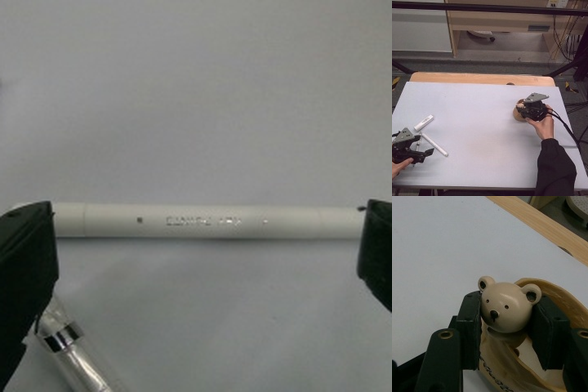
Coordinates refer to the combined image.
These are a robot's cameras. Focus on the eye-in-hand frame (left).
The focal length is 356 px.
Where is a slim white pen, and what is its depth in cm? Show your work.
Location: (208, 220)
Opposite edges: (207, 237), (208, 206)
Size in pixels = sqrt((208 - 207)^2 + (237 - 206)^2) = 31 px
Actual size: about 1.2 cm
Distance = focal length * actual size / size in pixels = 356 * 1.2 / 31 = 13.8 cm
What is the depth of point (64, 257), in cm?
13.2
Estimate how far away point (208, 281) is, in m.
0.132
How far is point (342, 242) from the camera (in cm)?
14.6
